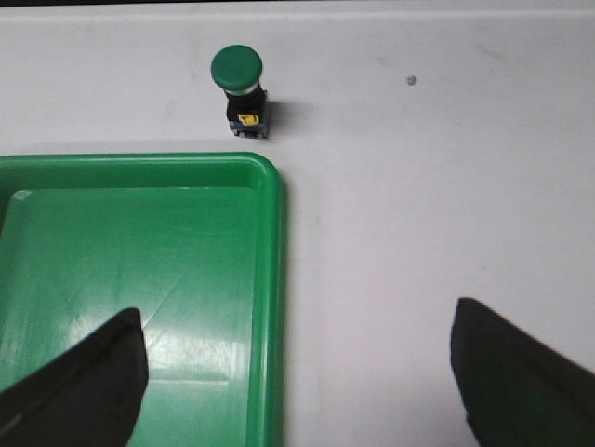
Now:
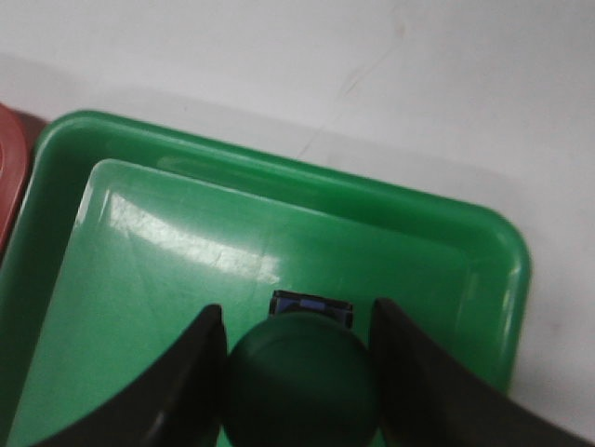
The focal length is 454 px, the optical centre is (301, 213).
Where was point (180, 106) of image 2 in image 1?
[63, 148]
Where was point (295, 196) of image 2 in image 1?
[140, 180]
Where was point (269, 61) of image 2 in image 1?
[116, 110]
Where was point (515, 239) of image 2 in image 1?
[264, 164]
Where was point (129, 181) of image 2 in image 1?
[35, 199]
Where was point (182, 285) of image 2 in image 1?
[76, 254]
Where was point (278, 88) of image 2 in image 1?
[124, 123]
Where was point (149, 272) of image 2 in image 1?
[53, 252]
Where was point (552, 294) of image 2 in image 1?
[311, 200]
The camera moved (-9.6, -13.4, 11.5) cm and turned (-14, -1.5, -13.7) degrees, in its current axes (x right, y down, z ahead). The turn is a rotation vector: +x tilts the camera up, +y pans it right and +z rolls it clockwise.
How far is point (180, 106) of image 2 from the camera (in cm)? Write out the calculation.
Same point in image 1: (63, 148)
Lens distortion: small
Corrected for the turn = (63, 148) rotated by (14, 1.5, 13.7) degrees = (96, -28)
Parallax in y = -28 - 106 = -134 px
Pixels from centre = -28 - 213 = -241 px
Depth = (focal length × move down - pixels from centre × move ahead) / parallax = (454 × (-13.4) - (-241) × 11.5) / (-134) = (-6083.6 - (-2771.5)) / (-134) = -3312.1 / (-134) = 24.7 cm
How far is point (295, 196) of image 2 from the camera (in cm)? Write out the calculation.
Same point in image 1: (140, 180)
Lens distortion: small
Corrected for the turn = (140, 180) rotated by (14, 1.5, 13.7) degrees = (171, 27)
Parallax in y = 27 - 196 = -169 px
Pixels from centre = 27 - 213 = -186 px
Depth = (focal length × move down - pixels from centre × move ahead) / parallax = (454 × (-13.4) - (-186) × 11.5) / (-169) = (-6083.6 - (-2139)) / (-169) = -3944.6 / (-169) = 23.3 cm
